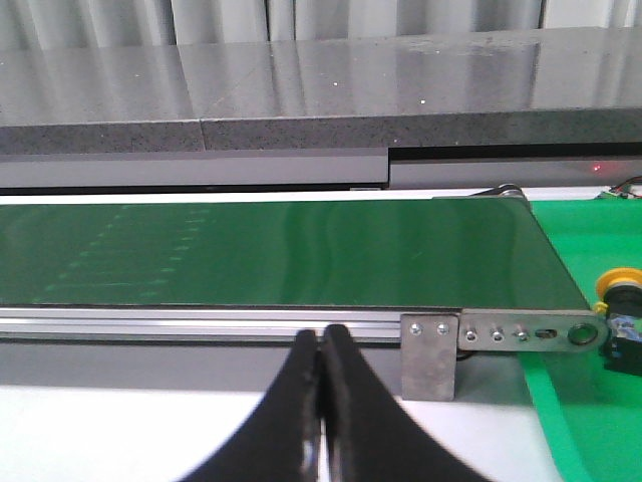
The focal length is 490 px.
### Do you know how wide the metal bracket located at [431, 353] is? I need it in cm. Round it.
roughly 3 centimeters

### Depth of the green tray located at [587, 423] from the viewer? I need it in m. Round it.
roughly 0.29 meters

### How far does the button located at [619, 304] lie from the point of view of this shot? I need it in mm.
roughly 337 millimeters

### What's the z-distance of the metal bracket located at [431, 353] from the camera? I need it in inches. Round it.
roughly 12 inches

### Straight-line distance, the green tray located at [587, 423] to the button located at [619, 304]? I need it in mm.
roughly 91 millimeters

